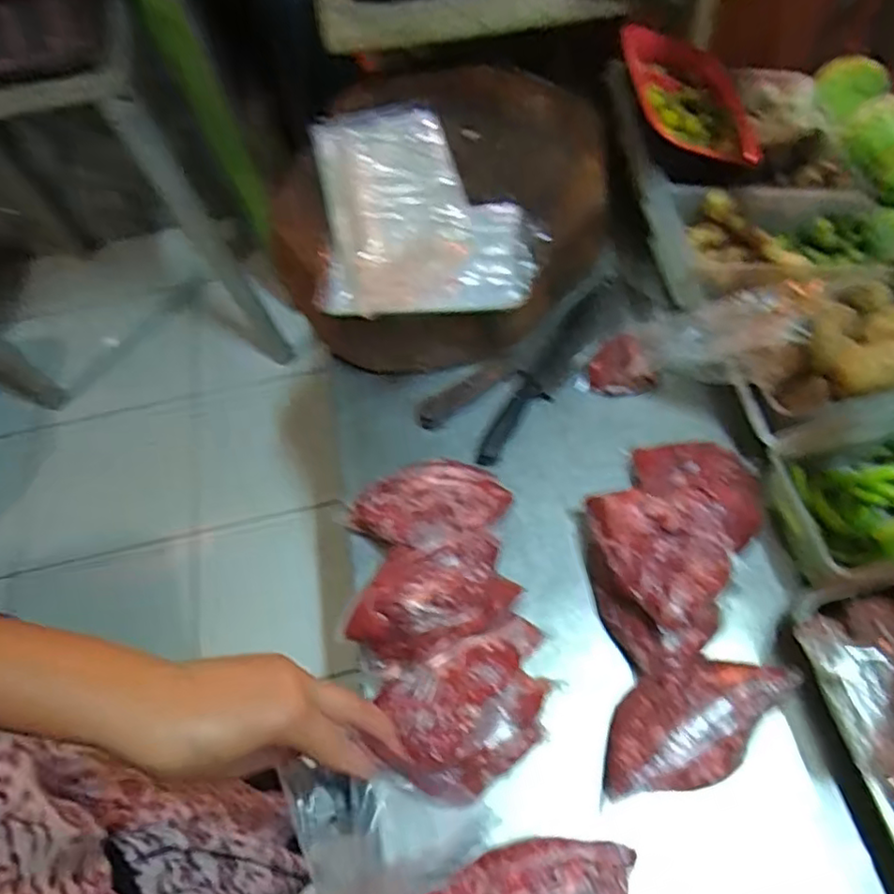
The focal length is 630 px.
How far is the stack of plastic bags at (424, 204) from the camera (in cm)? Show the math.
Edges: (329, 236), (548, 236)
True size ≈ 25.6 cm
Size in pixels = 548 - 329 = 219 px
Distance from the camera = focal length * true size / size in pixels = 630 * 25.6 / 219 = 73.6 cm
